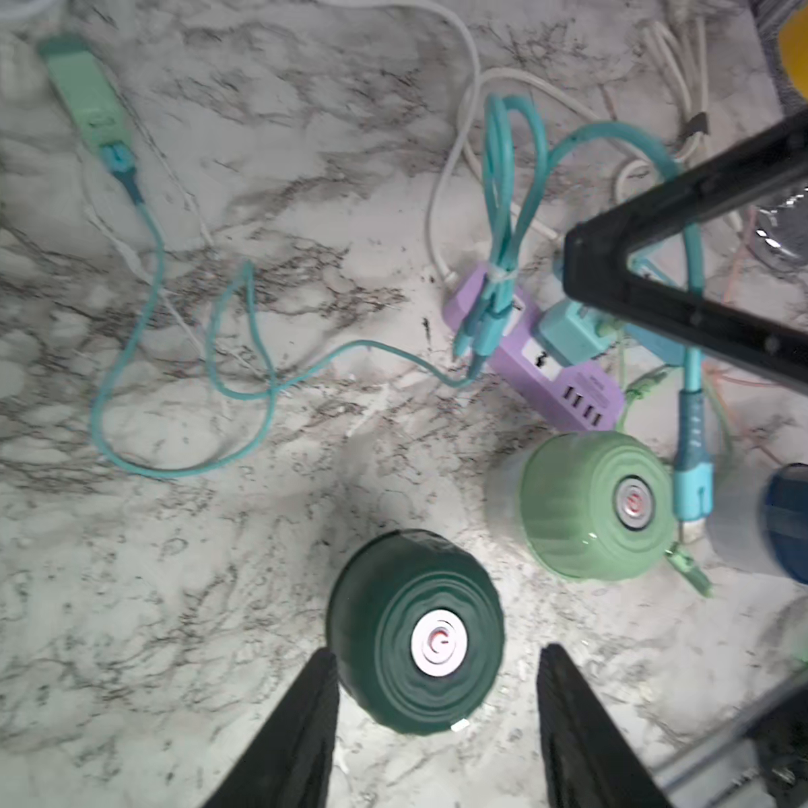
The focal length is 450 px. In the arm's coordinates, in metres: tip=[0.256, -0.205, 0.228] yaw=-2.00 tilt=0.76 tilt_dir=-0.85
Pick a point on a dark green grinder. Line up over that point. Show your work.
Dark green grinder: pixel (416, 640)
Where the gripper would land: (310, 564)
Error right in the picture ≈ 0.034 m
Error up in the picture ≈ -0.021 m
Picture right, in the arm's axes = (cos(yaw), sin(yaw)) = (cos(-2.00), sin(-2.00)) = (-0.416, -0.909)
Picture up, in the arm's axes = (-sin(yaw), cos(yaw)) = (0.909, -0.416)
Move = error right · picture right + error up · picture up = 0.034 · (-0.416, -0.909) + (-0.021) · (0.909, -0.416) = (-0.033, -0.022) m
Goal = tip + move = (0.256, -0.205) + (-0.033, -0.022) = (0.223, -0.227) m
Length of the move = √((-0.033)² + (-0.022)²) = 0.040 m
Lined up before moving (within 0.02 m)? 0.040 ≥ 0.02, so no
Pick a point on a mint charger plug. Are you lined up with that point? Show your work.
Mint charger plug: pixel (87, 99)
Where the gripper would land: (310, 564)
Error right in the picture ≈ -0.145 m
Error up in the picture ≈ 0.255 m
Picture right, in the arm's axes = (cos(yaw), sin(yaw)) = (cos(-2.00), sin(-2.00)) = (-0.416, -0.909)
Picture up, in the arm's axes = (-sin(yaw), cos(yaw)) = (0.909, -0.416)
Move = error right · picture right + error up · picture up = -0.145 · (-0.416, -0.909) + 0.255 · (0.909, -0.416) = (0.292, 0.026) m
Goal = tip + move = (0.256, -0.205) + (0.292, 0.026) = (0.548, -0.179) m
Length of the move = √(0.292² + 0.026²) = 0.293 m
Lined up (within 0.02 m)? 0.293 ≥ 0.02, so no
